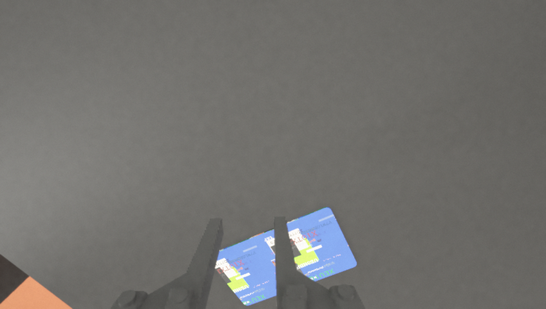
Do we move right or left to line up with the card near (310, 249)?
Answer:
right
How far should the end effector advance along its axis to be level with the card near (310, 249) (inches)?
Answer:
1.2 in
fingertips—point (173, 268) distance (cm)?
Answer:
8.7 cm
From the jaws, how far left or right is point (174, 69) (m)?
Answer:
left: 0.034 m
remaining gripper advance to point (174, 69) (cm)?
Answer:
3.1 cm
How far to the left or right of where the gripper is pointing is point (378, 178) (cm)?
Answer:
right: 7.2 cm
